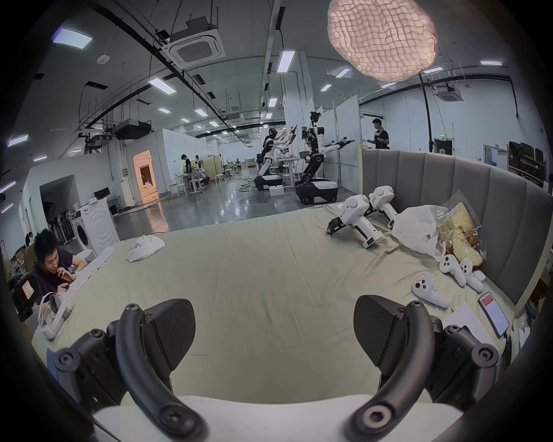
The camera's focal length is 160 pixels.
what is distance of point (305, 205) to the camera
264.6 cm
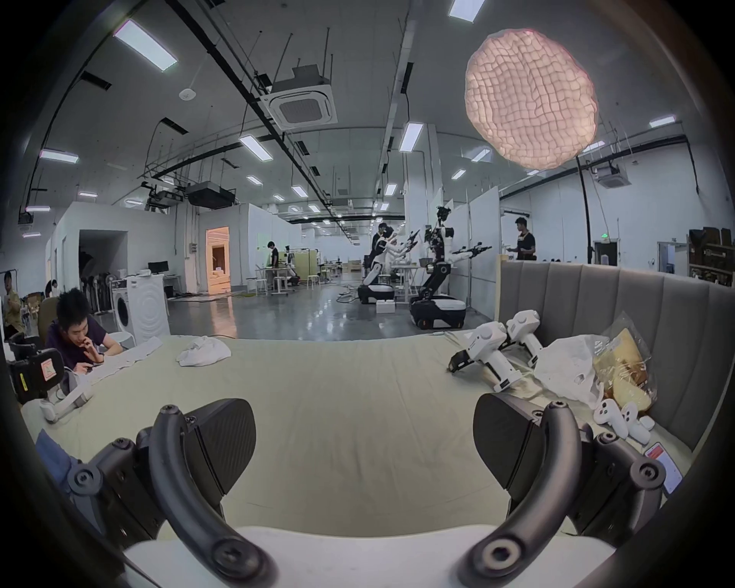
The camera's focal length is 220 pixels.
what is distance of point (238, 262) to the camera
623.0 cm
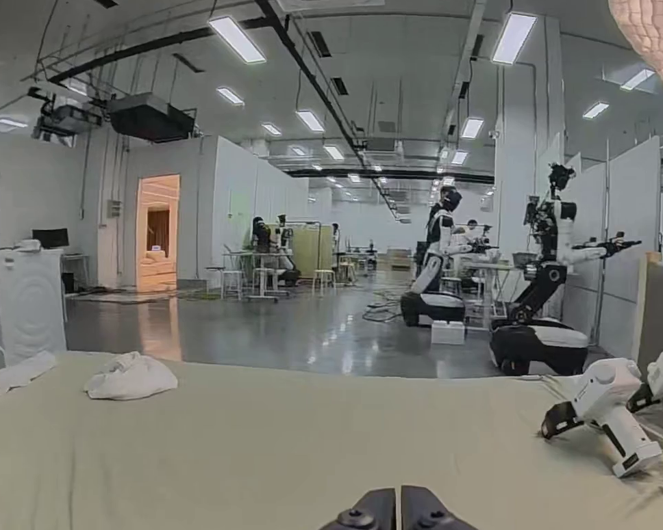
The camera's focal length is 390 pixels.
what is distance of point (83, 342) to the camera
355.0 cm
